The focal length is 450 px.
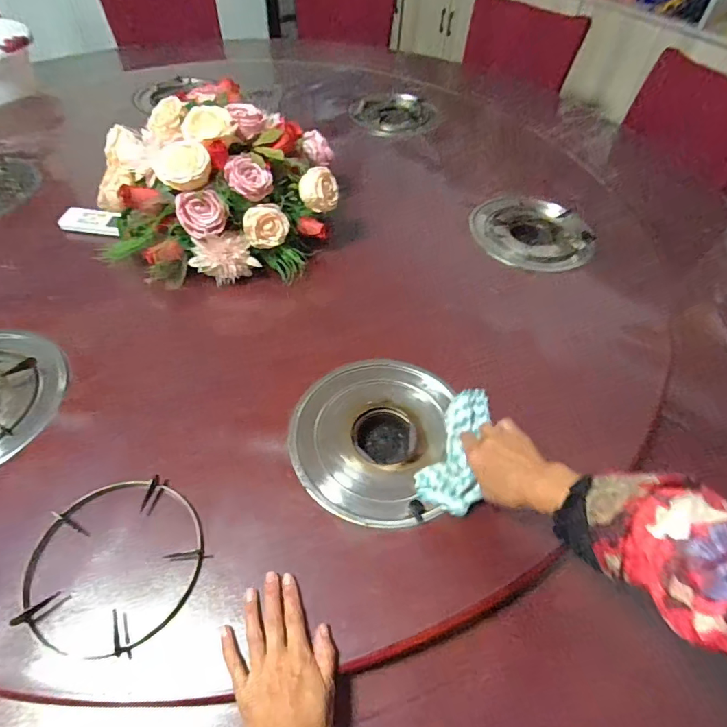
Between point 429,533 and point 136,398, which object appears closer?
point 429,533

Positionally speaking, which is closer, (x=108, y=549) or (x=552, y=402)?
(x=108, y=549)

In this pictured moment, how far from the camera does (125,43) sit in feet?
5.26

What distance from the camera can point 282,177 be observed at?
0.77m

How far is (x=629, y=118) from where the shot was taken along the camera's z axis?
1456 millimetres

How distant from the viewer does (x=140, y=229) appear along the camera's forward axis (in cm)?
76.6

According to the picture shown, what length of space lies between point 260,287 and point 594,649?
2.471ft

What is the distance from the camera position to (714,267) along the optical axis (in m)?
1.32

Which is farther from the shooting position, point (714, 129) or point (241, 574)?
point (714, 129)

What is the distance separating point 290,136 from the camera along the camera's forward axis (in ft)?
2.46

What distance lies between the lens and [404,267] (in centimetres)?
89.5

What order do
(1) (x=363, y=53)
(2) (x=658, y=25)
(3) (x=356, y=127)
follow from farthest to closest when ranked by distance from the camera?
(1) (x=363, y=53)
(2) (x=658, y=25)
(3) (x=356, y=127)

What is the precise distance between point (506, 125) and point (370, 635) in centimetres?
188.4

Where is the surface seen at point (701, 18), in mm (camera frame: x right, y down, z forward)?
(1256, -1281, 1676)

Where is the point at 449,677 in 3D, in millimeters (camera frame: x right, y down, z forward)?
(96, 352, 506)

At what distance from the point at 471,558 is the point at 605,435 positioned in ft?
1.09

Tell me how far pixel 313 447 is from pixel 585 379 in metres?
0.46

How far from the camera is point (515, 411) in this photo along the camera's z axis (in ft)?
2.64

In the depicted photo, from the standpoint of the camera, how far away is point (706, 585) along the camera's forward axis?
308mm

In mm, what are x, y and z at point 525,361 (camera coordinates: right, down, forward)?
(283, -3, 792)

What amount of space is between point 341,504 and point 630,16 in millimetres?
2091

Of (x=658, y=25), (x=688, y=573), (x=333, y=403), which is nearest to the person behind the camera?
(x=688, y=573)

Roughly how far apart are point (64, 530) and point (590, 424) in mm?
759
